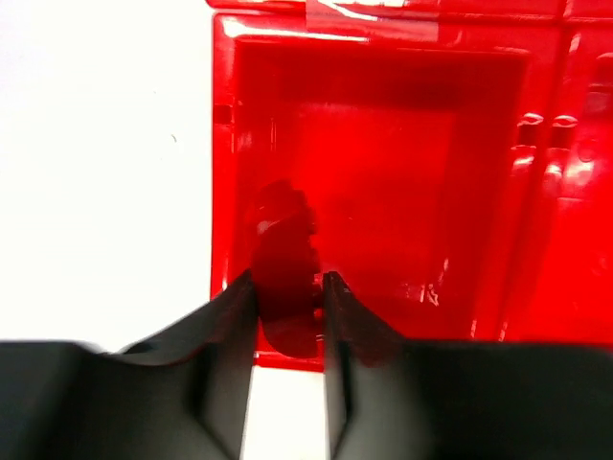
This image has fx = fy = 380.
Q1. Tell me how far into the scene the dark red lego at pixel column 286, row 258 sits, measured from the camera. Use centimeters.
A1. 12.2 centimeters

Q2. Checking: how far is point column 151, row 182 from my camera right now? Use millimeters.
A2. 233 millimeters

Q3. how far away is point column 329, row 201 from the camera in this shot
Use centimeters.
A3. 21.9 centimeters

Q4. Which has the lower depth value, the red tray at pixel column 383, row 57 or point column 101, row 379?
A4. Point column 101, row 379

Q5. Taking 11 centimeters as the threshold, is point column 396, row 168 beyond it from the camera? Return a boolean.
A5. True

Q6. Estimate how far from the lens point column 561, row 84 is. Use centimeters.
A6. 12.3 centimeters

